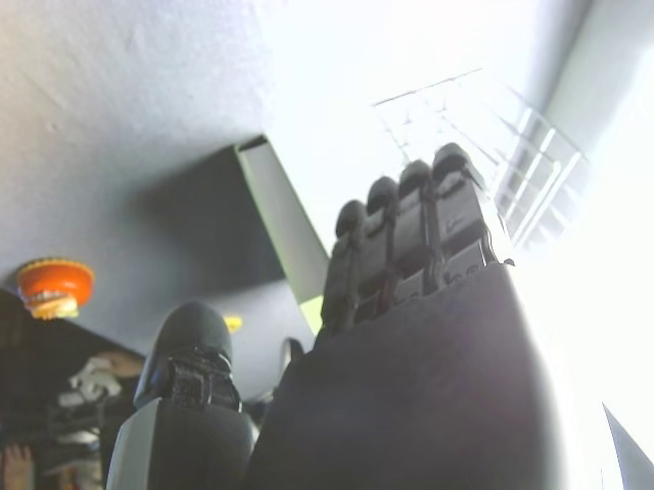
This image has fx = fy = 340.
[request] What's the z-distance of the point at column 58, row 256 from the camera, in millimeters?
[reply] ~285 mm
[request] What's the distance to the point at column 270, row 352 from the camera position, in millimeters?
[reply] ~620 mm
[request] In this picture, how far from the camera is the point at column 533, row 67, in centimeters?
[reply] ~33.6 cm
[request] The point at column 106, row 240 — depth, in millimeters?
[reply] ~292 mm
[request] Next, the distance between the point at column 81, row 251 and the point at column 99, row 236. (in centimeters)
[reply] ~2.4 cm
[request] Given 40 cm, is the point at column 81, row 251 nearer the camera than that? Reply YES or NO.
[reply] YES
